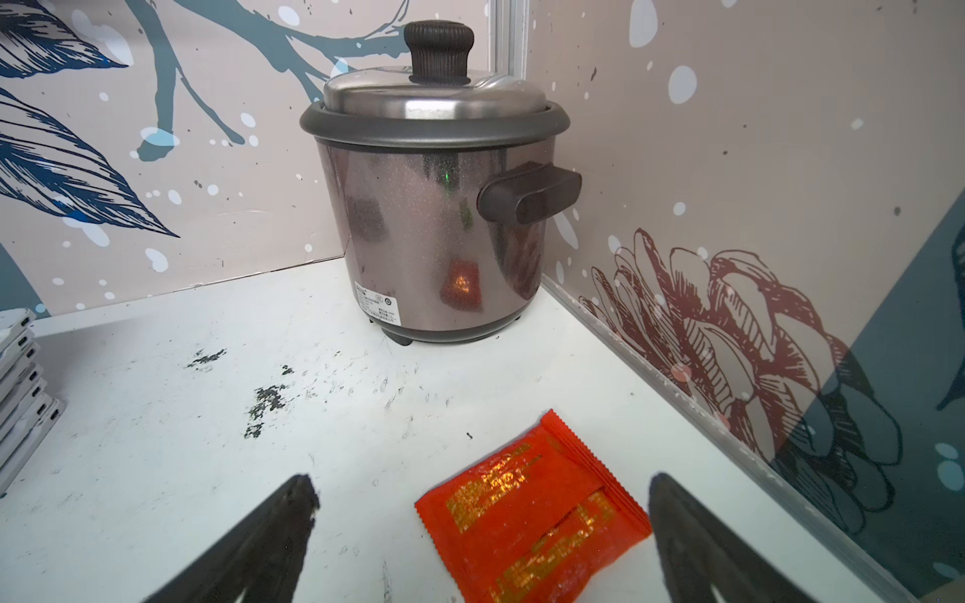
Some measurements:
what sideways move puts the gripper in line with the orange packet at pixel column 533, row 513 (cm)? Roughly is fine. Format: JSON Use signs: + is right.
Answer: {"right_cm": 3}
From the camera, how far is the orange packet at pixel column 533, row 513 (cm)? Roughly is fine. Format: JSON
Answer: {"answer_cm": 19}
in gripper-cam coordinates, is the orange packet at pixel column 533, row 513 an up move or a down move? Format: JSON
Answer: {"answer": "down"}
